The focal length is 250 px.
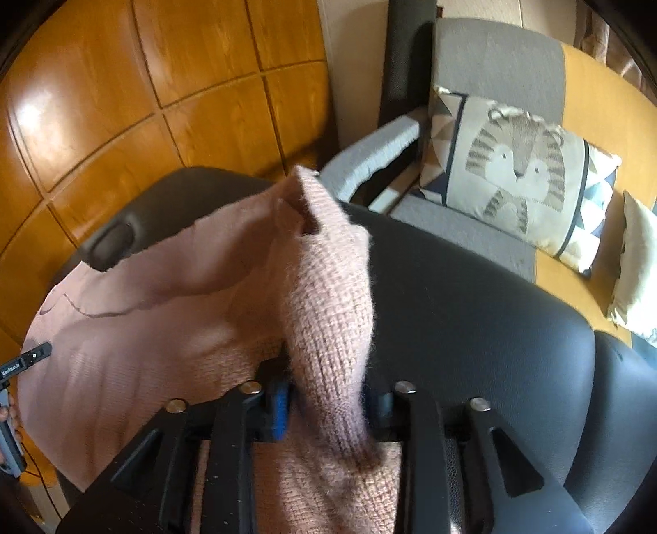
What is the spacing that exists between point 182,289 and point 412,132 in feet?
1.888

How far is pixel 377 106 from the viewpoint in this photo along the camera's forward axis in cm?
86.6

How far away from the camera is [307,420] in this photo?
7.5 centimetres

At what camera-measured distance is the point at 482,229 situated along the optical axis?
0.483 metres

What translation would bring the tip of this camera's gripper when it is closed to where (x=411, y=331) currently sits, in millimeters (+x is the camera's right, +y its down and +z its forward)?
(63, 6, 46)

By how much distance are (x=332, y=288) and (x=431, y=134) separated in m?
0.607

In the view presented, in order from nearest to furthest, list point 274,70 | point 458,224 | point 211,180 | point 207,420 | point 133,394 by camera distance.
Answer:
point 207,420 → point 133,394 → point 211,180 → point 458,224 → point 274,70

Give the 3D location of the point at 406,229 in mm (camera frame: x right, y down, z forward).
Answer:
(83, -44, 242)

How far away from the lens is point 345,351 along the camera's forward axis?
2.99 inches

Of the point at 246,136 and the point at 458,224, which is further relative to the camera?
the point at 246,136

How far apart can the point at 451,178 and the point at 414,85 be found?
35.0 centimetres

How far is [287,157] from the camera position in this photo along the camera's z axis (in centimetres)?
94.5

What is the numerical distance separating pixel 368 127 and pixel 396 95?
0.371m

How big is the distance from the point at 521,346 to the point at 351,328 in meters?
0.166

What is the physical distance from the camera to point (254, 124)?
0.745 metres

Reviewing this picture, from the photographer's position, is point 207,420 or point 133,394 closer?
point 207,420

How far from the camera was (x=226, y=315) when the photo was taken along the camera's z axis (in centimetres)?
16.6

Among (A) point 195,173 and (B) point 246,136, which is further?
(B) point 246,136

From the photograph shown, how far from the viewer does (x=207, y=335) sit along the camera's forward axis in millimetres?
157

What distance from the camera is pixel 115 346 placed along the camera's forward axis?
15.5cm

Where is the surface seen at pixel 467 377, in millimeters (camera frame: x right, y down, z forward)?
(100, 73, 143)

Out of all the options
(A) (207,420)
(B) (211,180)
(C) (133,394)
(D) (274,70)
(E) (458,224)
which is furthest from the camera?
(D) (274,70)

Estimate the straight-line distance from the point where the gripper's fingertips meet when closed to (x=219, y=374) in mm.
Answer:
70

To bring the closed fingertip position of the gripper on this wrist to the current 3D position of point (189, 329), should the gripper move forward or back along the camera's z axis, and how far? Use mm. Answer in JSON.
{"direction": "forward", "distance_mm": 33}

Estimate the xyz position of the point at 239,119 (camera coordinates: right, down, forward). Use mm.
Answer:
(-281, -511, 689)

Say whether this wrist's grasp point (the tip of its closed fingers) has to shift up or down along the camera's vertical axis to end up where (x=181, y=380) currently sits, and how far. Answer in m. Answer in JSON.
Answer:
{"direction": "down", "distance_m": 0.036}

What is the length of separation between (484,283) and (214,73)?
0.843m
